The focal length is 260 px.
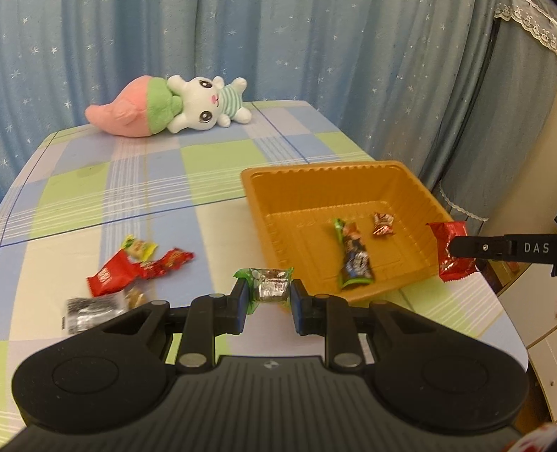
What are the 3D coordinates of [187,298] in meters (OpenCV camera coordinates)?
(-0.102, 0.082, 0.278)

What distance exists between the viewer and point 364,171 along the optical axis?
0.394m

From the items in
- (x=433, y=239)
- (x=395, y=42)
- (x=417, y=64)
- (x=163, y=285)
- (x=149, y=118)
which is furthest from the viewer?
(x=417, y=64)

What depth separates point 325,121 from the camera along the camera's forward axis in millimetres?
650

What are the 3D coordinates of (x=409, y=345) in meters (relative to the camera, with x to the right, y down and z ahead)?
(0.037, 0.033, 0.062)

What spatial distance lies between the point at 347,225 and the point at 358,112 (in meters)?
0.754

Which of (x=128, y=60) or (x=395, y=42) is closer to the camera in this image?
(x=128, y=60)

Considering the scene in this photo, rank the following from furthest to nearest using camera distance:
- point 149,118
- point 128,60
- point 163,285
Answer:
1. point 128,60
2. point 149,118
3. point 163,285

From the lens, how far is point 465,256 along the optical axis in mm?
172

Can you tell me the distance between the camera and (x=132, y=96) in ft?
1.400

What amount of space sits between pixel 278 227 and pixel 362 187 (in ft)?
0.504

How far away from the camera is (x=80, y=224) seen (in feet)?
1.062

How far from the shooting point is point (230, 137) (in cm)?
53.4

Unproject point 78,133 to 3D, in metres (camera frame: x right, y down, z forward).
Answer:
(-0.531, -0.245, 0.523)

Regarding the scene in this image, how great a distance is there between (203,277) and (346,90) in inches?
35.41

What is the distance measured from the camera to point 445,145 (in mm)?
1115

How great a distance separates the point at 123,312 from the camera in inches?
9.03

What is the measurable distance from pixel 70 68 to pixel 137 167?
0.459 metres

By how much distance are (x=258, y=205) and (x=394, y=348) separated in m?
0.252

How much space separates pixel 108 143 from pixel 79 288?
37.6cm

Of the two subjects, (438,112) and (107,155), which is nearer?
(107,155)

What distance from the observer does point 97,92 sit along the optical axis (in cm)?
55.8

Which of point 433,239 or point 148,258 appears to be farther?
point 433,239
